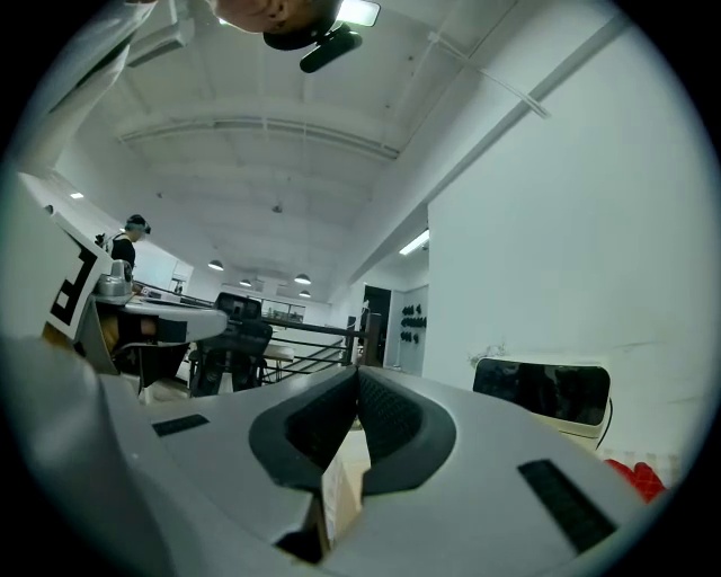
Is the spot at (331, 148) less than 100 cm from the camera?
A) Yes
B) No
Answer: B
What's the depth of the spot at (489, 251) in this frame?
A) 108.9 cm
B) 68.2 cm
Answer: B
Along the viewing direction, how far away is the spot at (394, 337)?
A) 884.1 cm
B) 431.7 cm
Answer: B
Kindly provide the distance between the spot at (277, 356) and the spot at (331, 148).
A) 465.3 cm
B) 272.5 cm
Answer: B
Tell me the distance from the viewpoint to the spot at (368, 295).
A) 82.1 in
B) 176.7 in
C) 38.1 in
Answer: B
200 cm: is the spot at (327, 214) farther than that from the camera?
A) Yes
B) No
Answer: A
